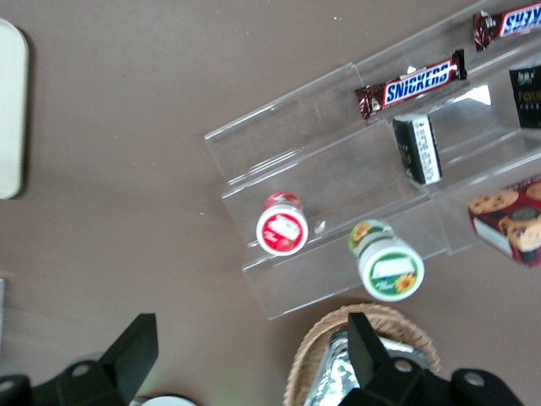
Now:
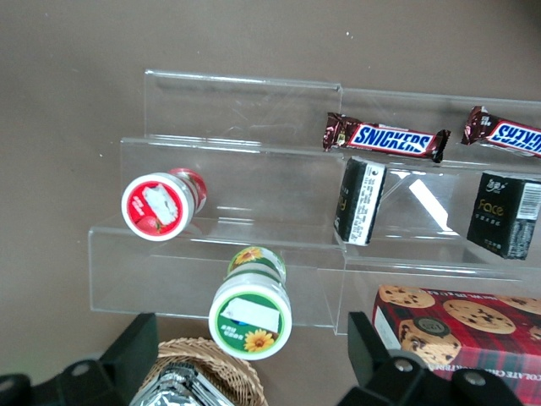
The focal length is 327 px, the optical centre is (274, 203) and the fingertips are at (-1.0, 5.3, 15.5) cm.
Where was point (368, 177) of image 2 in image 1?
[418, 129]
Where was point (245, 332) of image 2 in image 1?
[393, 281]
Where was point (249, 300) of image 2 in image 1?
[386, 260]
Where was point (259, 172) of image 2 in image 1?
[328, 166]
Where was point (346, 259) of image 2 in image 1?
[431, 197]
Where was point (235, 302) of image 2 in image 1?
[377, 266]
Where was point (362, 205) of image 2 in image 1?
[423, 152]
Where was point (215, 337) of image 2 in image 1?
[375, 293]
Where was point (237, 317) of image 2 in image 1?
[384, 274]
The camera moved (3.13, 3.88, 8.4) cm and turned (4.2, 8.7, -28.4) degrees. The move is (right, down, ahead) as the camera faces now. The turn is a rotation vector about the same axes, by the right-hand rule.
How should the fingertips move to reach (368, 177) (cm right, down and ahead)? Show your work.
In image 1: (418, 129)
Lens distortion: small
Without the rotation = (418, 129) rotated by (-4.2, -8.7, 28.4) degrees = (374, 217)
Disparity in y = 217 - 177 = 40 px
Pixels from centre = 217 - 203 = 14 px
Depth = (focal length × move down - pixels from centre × move ahead) / disparity = (327 × 3.88 - 14 × 8.4) / 40 = (1268.76 - 117.6) / 40 = 1151.16 / 40 = 28.8 cm
Right of the camera = (x - centre x) × depth / focal length = (368 - 274) × 28.8 / 327 = 8.3 cm
Down from the camera = (y - centre y) × depth / focal length = (177 - 203) × 28.8 / 327 = -2.3 cm
Offset = (right, down, depth) - fingertips = (8.3, -2.3, 28.8) - (-1.0, 5.3, 15.5) = (9.3, -7.6, 13.3) cm
Between the fingers? no
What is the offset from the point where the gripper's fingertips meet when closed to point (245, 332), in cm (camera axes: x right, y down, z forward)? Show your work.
In image 1: (393, 281)
Lens distortion: small
Without the rotation = (393, 281) rotated by (-4.2, -8.7, 28.4) degrees = (288, 338)
Disparity in x = 288 - 245 = 43 px
Pixels from centre = 288 - 274 = 14 px
Depth = (focal length × move right - pixels from centre × move ahead) / disparity = (327 × 3.13 - 14 × 8.4) / 43 = (1023.51 - 117.6) / 43 = 905.91 / 43 = 21.1 cm
Right of the camera = (x - centre x) × depth / focal length = (245 - 274) × 21.1 / 327 = -1.9 cm
Down from the camera = (y - centre y) × depth / focal length = (332 - 203) × 21.1 / 327 = 8.3 cm
Offset = (right, down, depth) - fingertips = (-1.9, 8.3, 21.1) - (-1.0, 5.3, 15.5) = (-0.9, 3.0, 5.6) cm
Between the fingers? no
